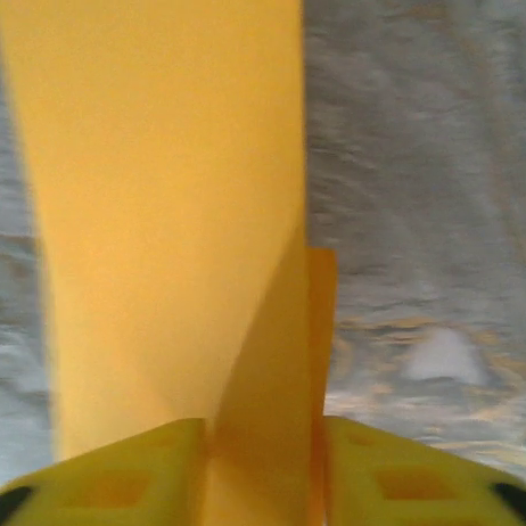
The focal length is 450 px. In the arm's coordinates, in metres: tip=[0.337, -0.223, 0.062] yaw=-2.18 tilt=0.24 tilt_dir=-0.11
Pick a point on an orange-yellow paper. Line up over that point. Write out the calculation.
Orange-yellow paper: pixel (158, 108)
Spot straight below the gripper: (265, 416)
Gap right in the picture ≈ -0.031 m
Gap up in the picture ≈ 0.071 m
Picture right, in the arm's axes = (cos(yaw), sin(yaw)) = (cos(-2.18), sin(-2.18)) = (-0.572, -0.820)
Picture up, in the arm's axes = (-sin(yaw), cos(yaw)) = (0.820, -0.572)
Move = gap right * picture right + gap up * picture up = -0.031 * (-0.572, -0.820) + 0.071 * (0.820, -0.572) = (0.076, -0.015) m
New position = tip + move = (0.337, -0.223) + (0.076, -0.015) = (0.413, -0.238) m
Length of the move = sqrt(0.076^2 + (-0.015)^2) = 0.077 m
Lined up already (within 0.02 m)? 0.077 >= 0.02, so no
